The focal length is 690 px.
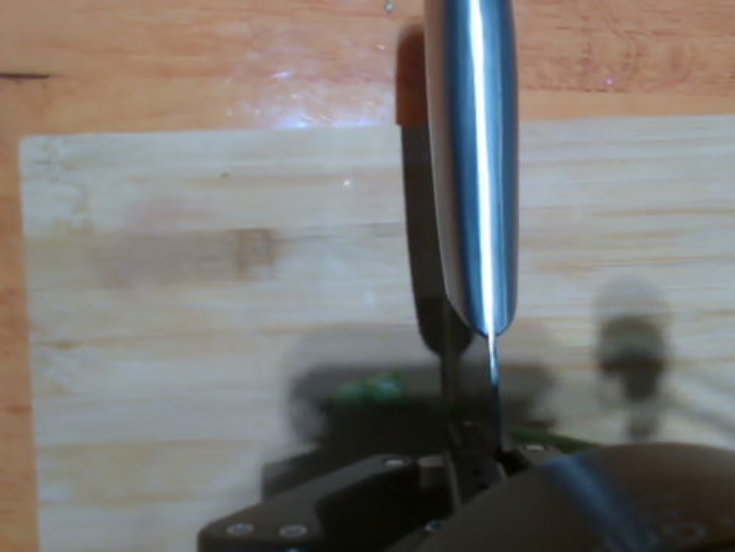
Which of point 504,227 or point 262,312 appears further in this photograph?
point 262,312

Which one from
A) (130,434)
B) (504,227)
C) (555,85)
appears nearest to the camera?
(504,227)

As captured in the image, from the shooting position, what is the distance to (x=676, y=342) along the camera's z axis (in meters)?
0.264

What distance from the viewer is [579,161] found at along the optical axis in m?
0.262

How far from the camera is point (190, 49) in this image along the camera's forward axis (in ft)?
0.881

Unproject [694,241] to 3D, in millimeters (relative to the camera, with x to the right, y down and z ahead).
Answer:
(124, -13, 265)

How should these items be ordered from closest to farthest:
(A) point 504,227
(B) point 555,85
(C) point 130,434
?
(A) point 504,227
(C) point 130,434
(B) point 555,85

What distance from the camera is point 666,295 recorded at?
0.866 ft

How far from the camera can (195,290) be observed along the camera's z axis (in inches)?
9.94

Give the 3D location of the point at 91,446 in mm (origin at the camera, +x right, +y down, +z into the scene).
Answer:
(-100, 62, 250)

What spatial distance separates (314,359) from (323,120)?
93 millimetres

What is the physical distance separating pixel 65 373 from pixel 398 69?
17.0 cm

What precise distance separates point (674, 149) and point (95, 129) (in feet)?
0.724

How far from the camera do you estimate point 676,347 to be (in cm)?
26.4

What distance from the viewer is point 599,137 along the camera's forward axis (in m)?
0.262

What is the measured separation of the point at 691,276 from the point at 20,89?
26.5cm

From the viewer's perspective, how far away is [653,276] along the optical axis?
10.39 inches

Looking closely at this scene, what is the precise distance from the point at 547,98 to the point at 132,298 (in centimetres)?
17.7

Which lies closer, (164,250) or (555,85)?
(164,250)

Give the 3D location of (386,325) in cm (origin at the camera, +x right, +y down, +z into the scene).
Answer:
(0.7, 1.8, 25.6)

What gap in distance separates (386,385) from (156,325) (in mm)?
87

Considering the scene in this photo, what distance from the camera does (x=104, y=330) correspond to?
25.0cm
